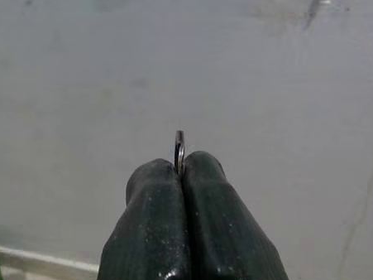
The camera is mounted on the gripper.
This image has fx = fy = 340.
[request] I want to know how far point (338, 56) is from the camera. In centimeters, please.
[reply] Somewhere near 58.0 centimeters.
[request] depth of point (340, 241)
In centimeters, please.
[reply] The camera is 75.8 centimeters from point (340, 241).
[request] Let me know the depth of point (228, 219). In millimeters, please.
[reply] It's about 65 millimeters away.
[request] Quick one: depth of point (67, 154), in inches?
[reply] Roughly 31.1 inches from the viewpoint.
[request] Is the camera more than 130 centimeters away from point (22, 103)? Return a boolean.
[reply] False
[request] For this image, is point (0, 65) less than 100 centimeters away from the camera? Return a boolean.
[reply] True
